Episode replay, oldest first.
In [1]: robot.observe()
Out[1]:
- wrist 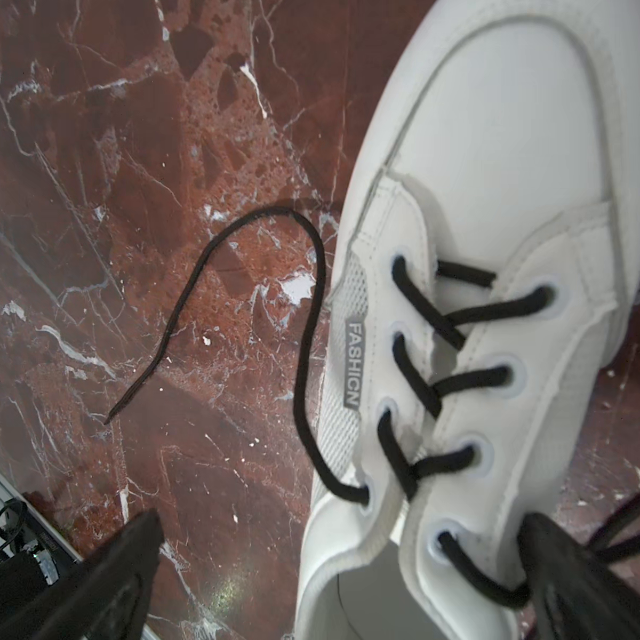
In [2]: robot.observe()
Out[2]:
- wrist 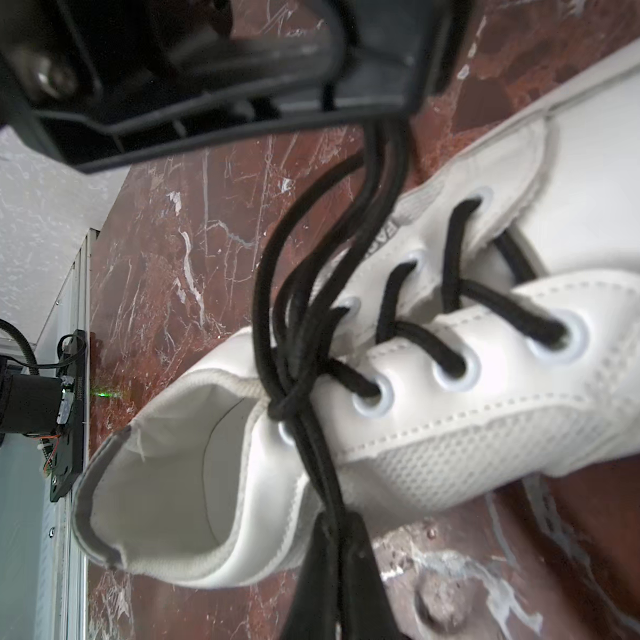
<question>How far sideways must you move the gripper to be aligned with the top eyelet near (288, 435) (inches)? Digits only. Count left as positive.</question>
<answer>0.4</answer>
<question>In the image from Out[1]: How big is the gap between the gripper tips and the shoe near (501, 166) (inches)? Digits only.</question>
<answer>3.8</answer>
